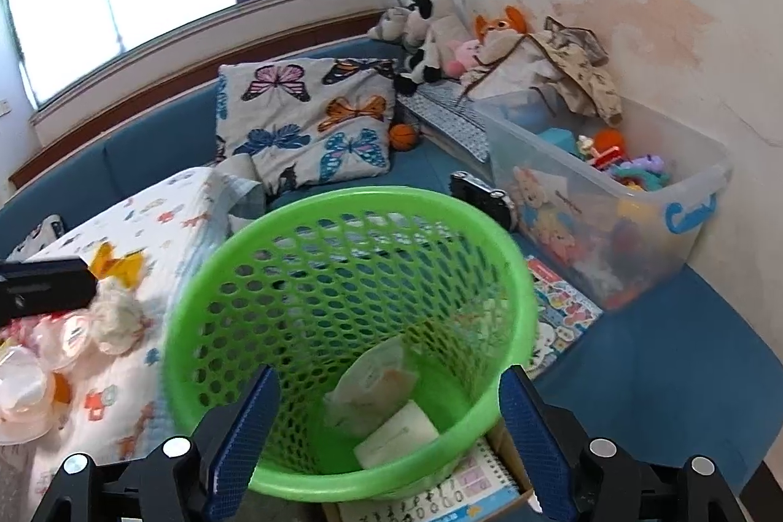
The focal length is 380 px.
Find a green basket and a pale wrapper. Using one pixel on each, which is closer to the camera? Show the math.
Green basket: at (201, 306), depth ~ 28.6 cm
Pale wrapper: at (374, 379), depth ~ 40.7 cm
Depths: 28.6 < 40.7
Answer: green basket
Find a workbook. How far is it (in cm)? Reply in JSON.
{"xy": [428, 516], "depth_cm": 33.6}
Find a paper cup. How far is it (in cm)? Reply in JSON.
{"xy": [398, 432], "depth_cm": 36.1}
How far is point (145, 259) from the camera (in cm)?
36.3
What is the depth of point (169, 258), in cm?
35.2
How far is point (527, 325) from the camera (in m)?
0.214
